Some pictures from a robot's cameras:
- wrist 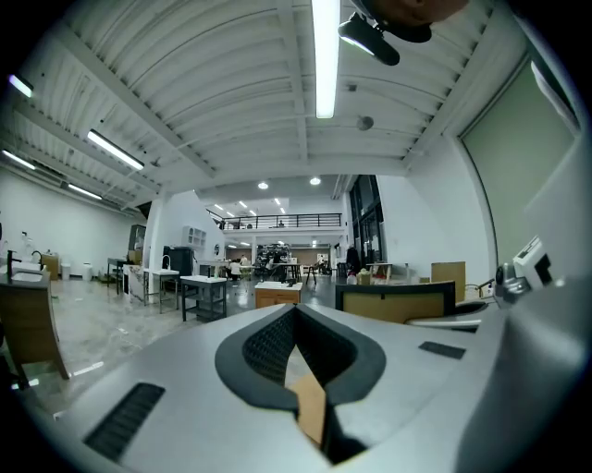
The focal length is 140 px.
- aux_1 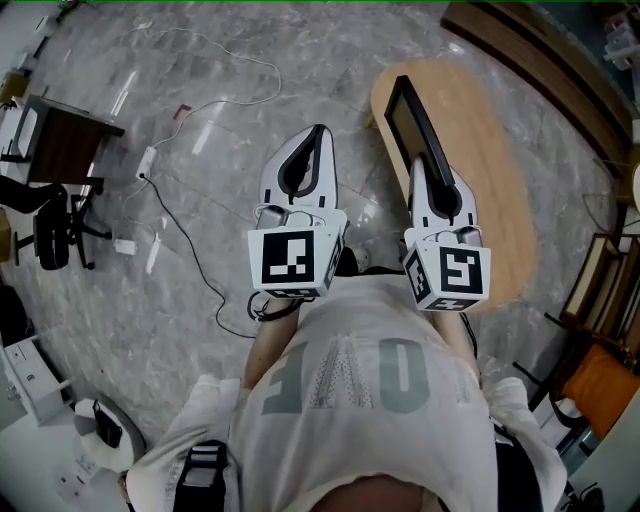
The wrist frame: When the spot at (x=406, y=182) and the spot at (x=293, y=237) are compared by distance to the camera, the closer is the spot at (x=406, y=182).
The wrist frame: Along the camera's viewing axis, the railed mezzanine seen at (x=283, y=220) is 5.74 metres out.
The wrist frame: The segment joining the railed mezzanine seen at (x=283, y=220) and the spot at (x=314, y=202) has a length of 1.53 metres.
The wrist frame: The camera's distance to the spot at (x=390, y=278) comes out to 2.09 metres.
